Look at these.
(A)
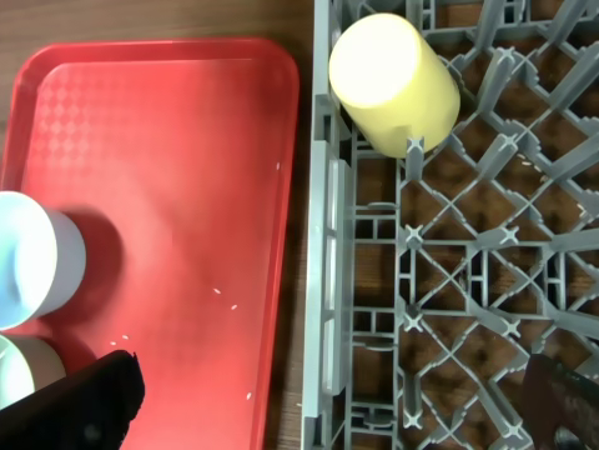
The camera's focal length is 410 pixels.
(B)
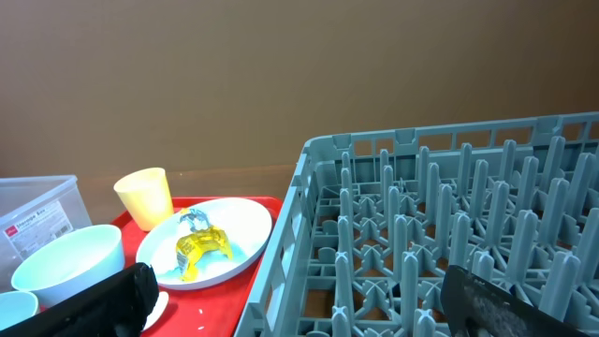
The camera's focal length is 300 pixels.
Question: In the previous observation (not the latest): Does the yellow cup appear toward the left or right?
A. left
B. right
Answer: B

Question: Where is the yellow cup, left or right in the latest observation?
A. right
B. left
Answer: B

